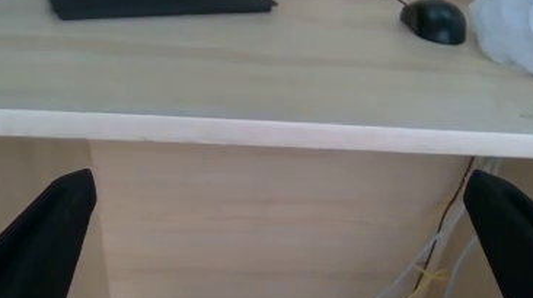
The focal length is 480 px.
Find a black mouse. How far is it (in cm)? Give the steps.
Position in the image: (431, 15)
Opposite edges: (400, 13), (465, 26)
Span in pixels = √((465 − 400)² + (26 − 13)²) = 66 px
Physical span ≈ 7.0 cm
Distance = focal length × physical span ÷ span in pixels = 480 × 7.0 ÷ 66 = 50.9 cm
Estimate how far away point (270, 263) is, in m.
1.045
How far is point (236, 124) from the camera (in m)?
0.309
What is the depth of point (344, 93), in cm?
35.9
